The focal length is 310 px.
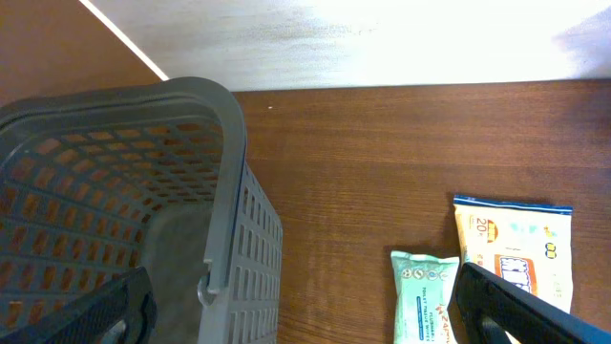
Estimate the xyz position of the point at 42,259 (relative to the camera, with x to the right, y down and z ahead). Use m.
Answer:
(-0.302, 0.099, 0.350)

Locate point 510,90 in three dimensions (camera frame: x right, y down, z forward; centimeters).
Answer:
(33.2, -13.5, 50.1)

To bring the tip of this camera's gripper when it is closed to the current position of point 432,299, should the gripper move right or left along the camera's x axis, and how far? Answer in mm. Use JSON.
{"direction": "right", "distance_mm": 157}

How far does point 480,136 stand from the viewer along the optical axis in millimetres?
483

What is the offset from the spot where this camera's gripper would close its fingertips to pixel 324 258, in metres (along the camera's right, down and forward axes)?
(0.027, 0.094, 0.368)

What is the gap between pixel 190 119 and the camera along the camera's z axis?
281 millimetres

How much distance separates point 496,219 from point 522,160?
0.114 meters

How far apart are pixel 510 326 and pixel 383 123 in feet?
1.580

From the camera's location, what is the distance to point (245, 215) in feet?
0.885

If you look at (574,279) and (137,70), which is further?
(137,70)

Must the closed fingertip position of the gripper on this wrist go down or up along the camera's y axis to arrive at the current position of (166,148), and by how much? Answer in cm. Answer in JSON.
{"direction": "up", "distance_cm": 6.1}

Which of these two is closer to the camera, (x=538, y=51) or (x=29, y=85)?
(x=29, y=85)

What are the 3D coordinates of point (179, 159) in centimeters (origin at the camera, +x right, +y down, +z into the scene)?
(-14.9, -1.6, 36.2)

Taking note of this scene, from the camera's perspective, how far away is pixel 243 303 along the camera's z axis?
25.2 centimetres

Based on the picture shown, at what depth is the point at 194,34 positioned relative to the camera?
510 mm

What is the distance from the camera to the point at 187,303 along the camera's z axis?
0.455 m

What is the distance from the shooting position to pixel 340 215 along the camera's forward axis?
48.4 cm

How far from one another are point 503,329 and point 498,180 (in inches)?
17.53

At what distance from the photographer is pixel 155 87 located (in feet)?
0.892

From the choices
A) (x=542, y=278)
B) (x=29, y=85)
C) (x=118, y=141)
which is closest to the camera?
(x=118, y=141)

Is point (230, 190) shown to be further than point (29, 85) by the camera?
No

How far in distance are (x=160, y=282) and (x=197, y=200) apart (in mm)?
136

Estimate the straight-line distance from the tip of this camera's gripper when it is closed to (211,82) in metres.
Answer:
0.210

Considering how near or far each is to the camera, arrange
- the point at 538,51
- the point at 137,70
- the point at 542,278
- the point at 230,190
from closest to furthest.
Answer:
the point at 230,190 < the point at 542,278 < the point at 538,51 < the point at 137,70

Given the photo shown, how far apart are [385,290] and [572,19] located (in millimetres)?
431

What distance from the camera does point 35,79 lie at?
0.416m

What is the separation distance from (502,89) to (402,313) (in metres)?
0.391
